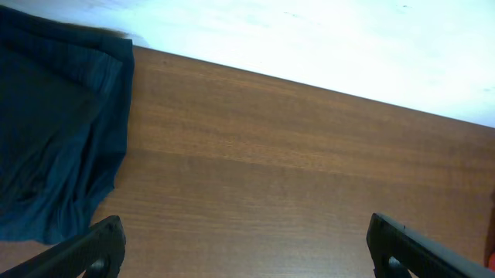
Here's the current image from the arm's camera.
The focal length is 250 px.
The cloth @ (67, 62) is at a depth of 29.3 centimeters.
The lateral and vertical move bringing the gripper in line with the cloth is 21.3 centimeters left and 2.5 centimeters up.
